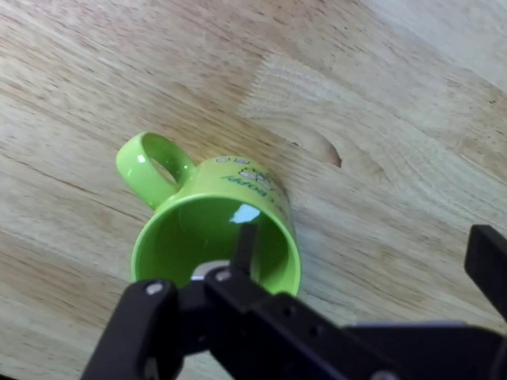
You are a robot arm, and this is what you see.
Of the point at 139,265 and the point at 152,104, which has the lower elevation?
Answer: The point at 152,104.
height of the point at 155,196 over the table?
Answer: 81 mm.
